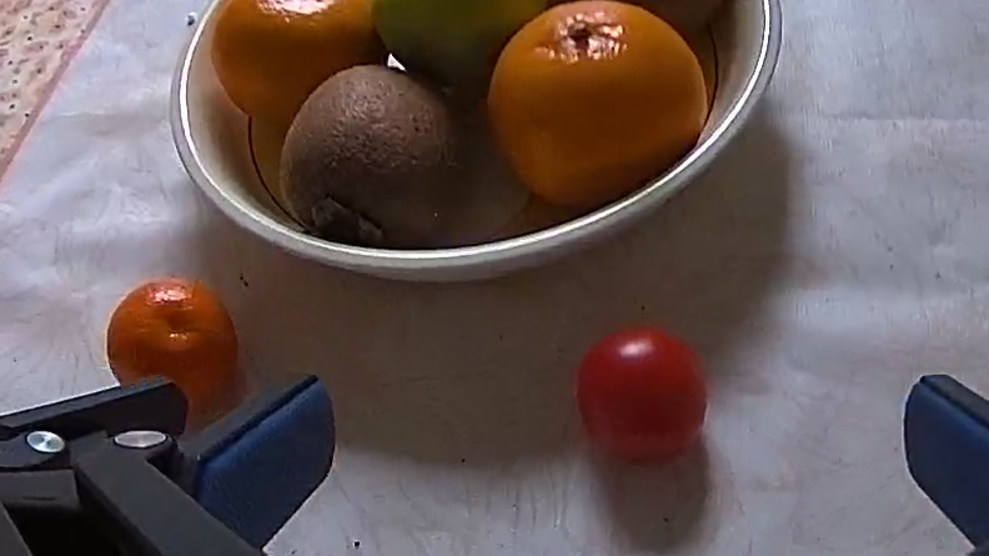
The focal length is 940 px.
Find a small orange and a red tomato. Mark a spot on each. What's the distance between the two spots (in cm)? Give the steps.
Small orange: at (595, 96), depth ~ 24.5 cm
Red tomato: at (643, 396), depth ~ 21.6 cm
Offset across the image ~ 7.4 cm
Depth offset = 24.5 - 21.6 = 2.9 cm
Distance = sqrt(offset across the image**2 + depth offset**2) = sqrt(7.4**2 + 2.9**2) = 7.9 cm
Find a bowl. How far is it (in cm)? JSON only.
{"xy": [739, 46], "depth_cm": 29.3}
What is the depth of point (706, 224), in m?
0.28
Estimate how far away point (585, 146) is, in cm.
24.6
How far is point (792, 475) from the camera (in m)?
0.22
